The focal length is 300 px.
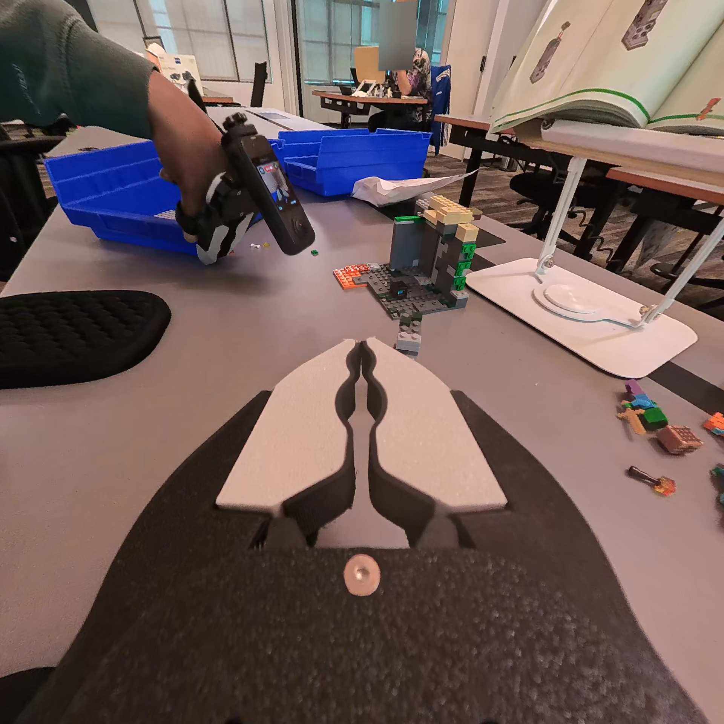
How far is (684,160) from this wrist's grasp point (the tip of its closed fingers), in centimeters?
30.6

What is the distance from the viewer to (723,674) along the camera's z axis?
0.141 meters

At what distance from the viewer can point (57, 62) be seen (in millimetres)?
241

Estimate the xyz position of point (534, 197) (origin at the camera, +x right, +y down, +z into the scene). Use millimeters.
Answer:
(1117, -1068, 1966)

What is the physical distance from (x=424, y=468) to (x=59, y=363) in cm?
31.3

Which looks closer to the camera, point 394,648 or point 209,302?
point 394,648

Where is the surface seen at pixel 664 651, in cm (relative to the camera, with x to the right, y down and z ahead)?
(14.5, 13.9, 14.6)

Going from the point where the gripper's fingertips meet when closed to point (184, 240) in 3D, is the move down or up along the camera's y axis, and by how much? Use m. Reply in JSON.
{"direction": "up", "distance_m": 0.157}

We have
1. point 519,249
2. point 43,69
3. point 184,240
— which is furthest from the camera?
point 519,249

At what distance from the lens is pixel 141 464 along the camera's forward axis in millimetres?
205

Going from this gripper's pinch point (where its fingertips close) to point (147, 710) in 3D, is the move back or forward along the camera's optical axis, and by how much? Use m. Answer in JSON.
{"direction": "back", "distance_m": 0.107}

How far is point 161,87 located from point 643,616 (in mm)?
511

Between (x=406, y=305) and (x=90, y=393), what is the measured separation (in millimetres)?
308

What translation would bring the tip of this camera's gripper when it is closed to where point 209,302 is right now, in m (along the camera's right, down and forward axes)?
(-0.176, -0.060, 0.206)

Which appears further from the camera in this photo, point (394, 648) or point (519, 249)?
point (519, 249)

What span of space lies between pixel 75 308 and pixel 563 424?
1.501ft

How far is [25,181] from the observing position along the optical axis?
89.4 centimetres

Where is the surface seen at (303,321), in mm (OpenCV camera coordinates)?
(-64, -45, 332)

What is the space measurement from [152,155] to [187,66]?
2641 mm

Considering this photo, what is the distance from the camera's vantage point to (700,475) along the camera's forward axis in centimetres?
21.5

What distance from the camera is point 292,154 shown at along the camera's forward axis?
2.388 feet

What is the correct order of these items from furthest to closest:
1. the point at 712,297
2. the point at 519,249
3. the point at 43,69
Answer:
the point at 712,297 > the point at 519,249 > the point at 43,69

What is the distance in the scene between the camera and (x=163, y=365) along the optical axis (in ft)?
0.898

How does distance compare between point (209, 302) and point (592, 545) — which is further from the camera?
point (209, 302)

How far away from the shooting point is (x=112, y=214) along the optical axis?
1.330ft

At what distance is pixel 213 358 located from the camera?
0.283m

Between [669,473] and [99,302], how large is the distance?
512mm
